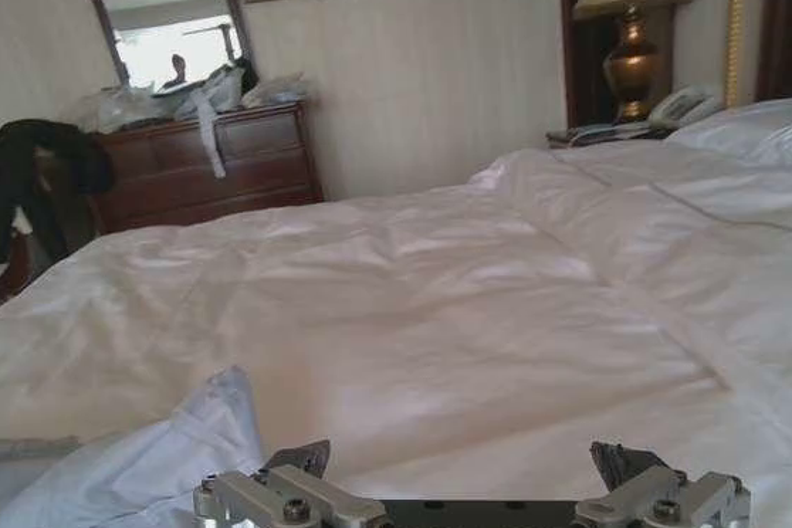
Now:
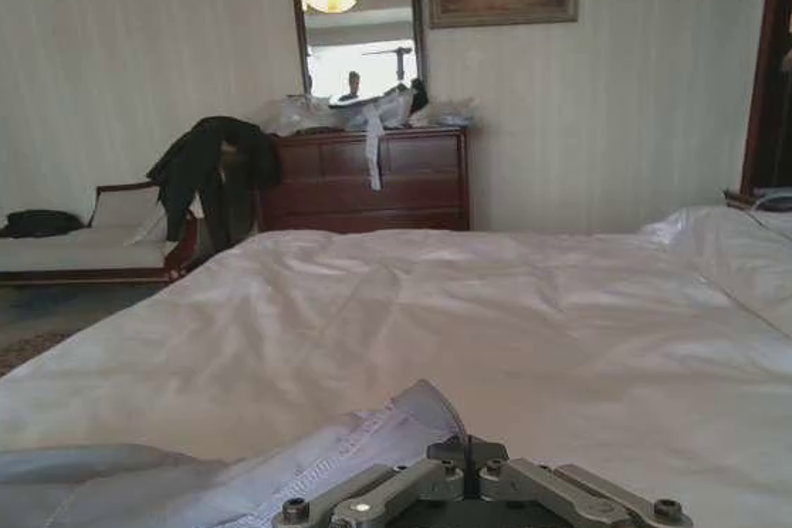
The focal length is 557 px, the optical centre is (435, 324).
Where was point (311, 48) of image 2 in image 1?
[119, 33]
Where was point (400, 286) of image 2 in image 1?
[247, 264]
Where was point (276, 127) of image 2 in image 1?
[96, 124]
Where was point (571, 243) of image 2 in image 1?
[407, 200]
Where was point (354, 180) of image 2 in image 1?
[195, 171]
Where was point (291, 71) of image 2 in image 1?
[101, 61]
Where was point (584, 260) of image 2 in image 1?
[417, 214]
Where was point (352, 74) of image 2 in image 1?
[175, 57]
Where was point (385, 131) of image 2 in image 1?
[218, 115]
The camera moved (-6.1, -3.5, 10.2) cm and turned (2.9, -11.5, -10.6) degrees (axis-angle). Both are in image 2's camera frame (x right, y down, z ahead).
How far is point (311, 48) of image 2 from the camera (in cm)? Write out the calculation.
Same point in image 1: (119, 33)
Lens distortion: small
Without the rotation = (119, 33) rotated by (-2.9, 11.5, 10.6) degrees = (307, 50)
Shift in x = 307 - 311 = -4 px, too small to triangulate
Estimated depth ≈ 314.8 cm
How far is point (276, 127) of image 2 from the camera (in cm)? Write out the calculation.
Same point in image 1: (96, 124)
Lens distortion: small
Without the rotation = (96, 124) rotated by (-2.9, 11.5, 10.6) degrees = (272, 128)
Shift in x = 272 - 276 = -4 px, too small to triangulate
Estimated depth ≈ 295.6 cm
